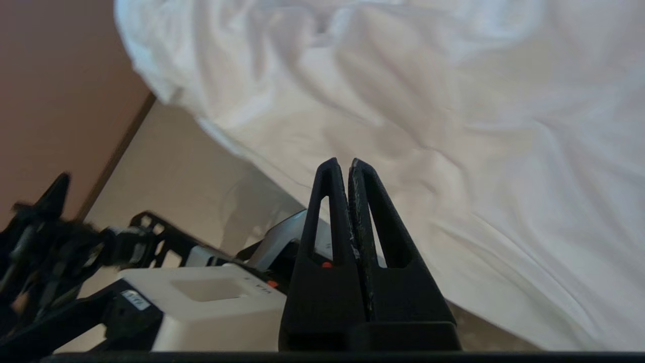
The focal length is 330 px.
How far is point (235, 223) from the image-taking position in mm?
1319

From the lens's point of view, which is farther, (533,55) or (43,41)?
(43,41)

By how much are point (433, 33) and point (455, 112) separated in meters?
0.116

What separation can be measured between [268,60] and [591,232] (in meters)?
0.475

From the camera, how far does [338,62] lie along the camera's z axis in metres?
0.471

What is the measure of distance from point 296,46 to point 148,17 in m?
0.307

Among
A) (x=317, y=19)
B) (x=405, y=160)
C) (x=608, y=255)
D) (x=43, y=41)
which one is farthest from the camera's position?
(x=43, y=41)

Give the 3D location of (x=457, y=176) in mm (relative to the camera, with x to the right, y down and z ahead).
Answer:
(150, -8, 368)

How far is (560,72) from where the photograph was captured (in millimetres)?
317

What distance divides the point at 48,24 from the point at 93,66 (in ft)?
0.685

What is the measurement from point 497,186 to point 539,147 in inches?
2.20

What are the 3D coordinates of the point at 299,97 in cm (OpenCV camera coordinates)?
(-3.7, -13.2, 50.3)

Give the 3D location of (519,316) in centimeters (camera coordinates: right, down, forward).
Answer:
(19.1, 12.9, 31.6)

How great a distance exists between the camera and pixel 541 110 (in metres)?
0.335

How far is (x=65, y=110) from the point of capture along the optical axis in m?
1.460

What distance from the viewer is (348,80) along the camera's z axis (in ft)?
1.500

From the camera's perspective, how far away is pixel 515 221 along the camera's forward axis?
328 mm

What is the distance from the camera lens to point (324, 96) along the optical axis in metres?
0.478

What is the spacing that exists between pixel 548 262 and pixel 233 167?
1235 mm

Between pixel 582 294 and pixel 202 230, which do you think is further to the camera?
pixel 202 230

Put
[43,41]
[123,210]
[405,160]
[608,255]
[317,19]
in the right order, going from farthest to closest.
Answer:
[123,210] → [43,41] → [317,19] → [405,160] → [608,255]

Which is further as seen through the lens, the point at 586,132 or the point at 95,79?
the point at 95,79

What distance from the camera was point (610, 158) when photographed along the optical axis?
29.6 centimetres
